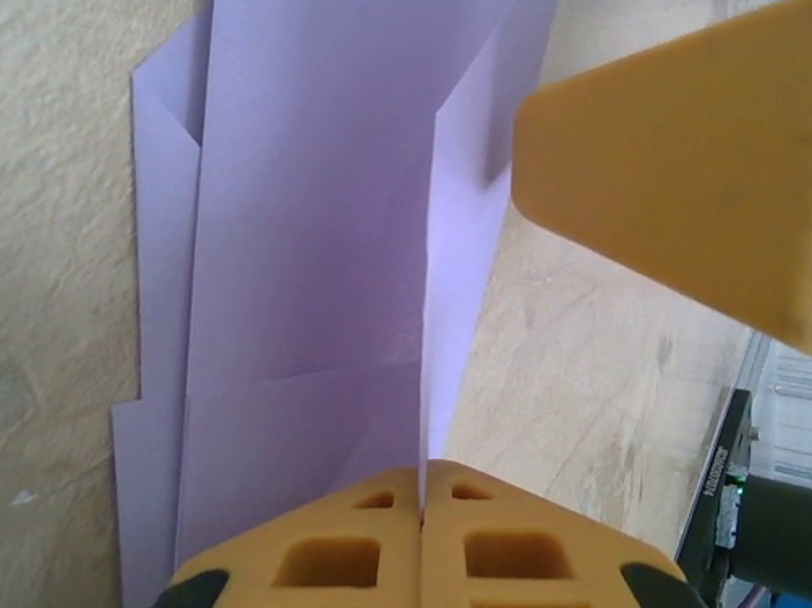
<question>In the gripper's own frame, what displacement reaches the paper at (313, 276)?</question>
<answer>Left by 1.7cm, up by 2.5cm and forward by 2.0cm.</answer>
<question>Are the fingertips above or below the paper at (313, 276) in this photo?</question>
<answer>Below.</answer>
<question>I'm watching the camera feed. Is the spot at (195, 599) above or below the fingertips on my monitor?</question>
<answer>Below.</answer>
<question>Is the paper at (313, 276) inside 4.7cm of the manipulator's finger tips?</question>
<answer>Yes.</answer>
